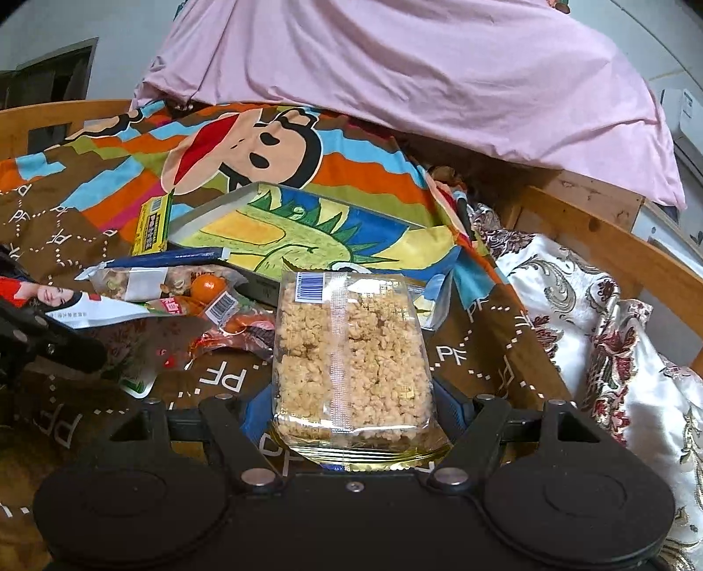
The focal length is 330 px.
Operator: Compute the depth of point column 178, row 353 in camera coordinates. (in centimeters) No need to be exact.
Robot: Around 21 centimeters.
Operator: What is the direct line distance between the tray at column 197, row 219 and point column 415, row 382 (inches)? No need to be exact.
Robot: 16 inches or so.
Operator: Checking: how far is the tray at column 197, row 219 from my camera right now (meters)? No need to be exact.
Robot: Depth: 0.42 meters.
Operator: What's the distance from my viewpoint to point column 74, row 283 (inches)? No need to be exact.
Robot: Around 9 inches.
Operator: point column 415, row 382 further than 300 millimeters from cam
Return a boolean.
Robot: False
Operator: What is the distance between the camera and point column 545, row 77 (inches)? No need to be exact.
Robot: 20 inches, roughly.
